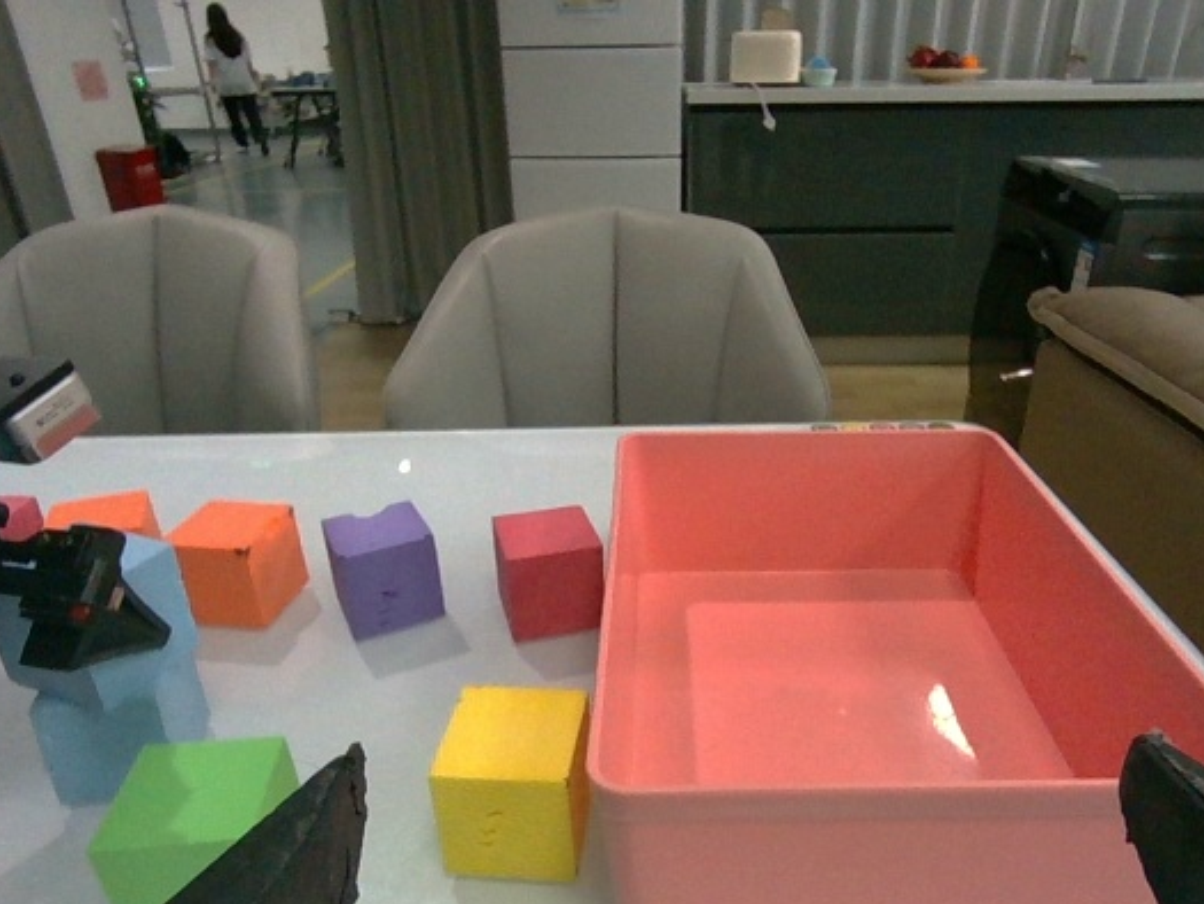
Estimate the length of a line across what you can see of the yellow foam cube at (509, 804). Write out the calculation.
True size ~ 8.5 cm
Opposite edges: (509, 687), (509, 877)
Size in pixels = 877 - 687 = 190 px
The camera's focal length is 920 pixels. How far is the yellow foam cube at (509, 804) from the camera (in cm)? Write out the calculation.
Distance from the camera = focal length * true size / size in pixels = 920 * 8.5 / 190 = 41.2 cm
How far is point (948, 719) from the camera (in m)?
0.503
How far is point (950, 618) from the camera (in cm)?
58.5
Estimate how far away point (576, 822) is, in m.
0.396
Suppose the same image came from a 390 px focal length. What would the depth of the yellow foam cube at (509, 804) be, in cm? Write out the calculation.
Distance from the camera = focal length * true size / size in pixels = 390 * 8.5 / 190 = 17.4 cm
